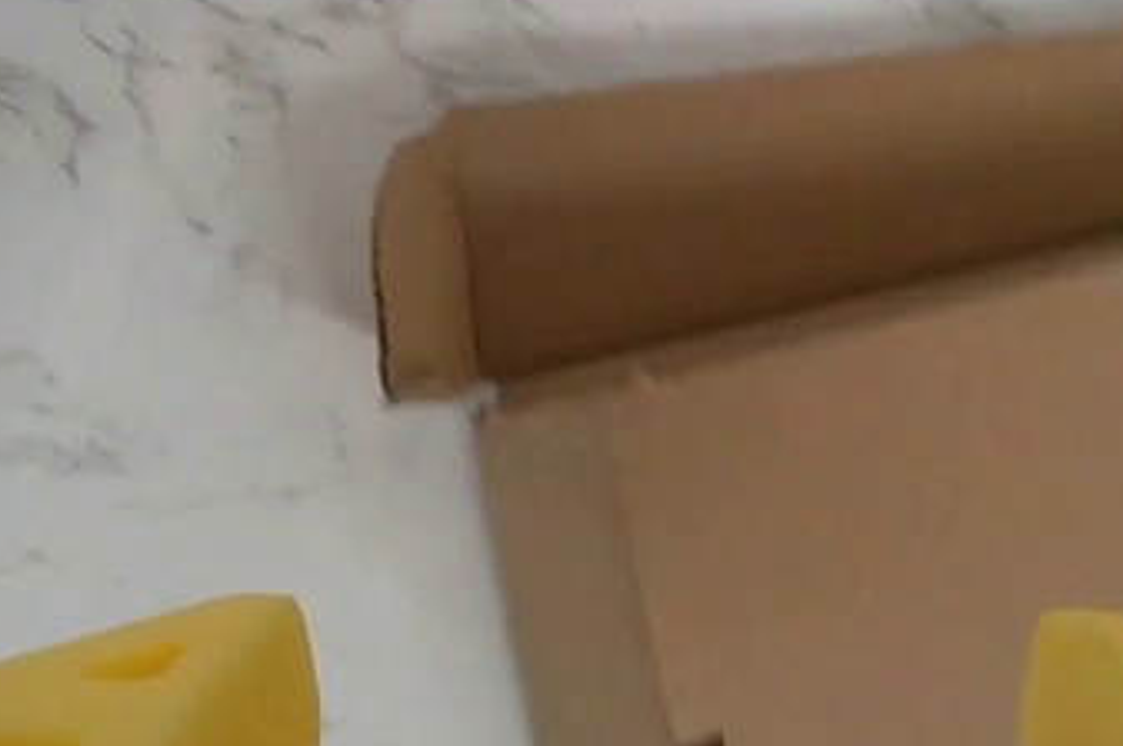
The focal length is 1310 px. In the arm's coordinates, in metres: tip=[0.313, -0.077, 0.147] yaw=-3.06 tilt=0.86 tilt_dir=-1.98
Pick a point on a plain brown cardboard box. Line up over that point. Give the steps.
Plain brown cardboard box: pixel (891, 361)
Spot straight below the gripper: (278, 595)
Offset right in the picture ≈ 0.079 m
Offset up in the picture ≈ 0.038 m
Picture right, in the arm's axes = (cos(yaw), sin(yaw)) = (cos(-3.06), sin(-3.06)) = (-0.997, -0.082)
Picture up, in the arm's axes = (-sin(yaw), cos(yaw)) = (0.082, -0.997)
Move = offset right × picture right + offset up × picture up = 0.079 × (-0.997, -0.082) + 0.038 × (0.082, -0.997) = (-0.076, -0.044) m
Goal = tip + move = (0.313, -0.077) + (-0.076, -0.044) = (0.237, -0.121) m
Length of the move = √((-0.076)² + (-0.044)²) = 0.088 m
Lined up to begin with (within 0.02 m)? 0.088 ≥ 0.02, so no
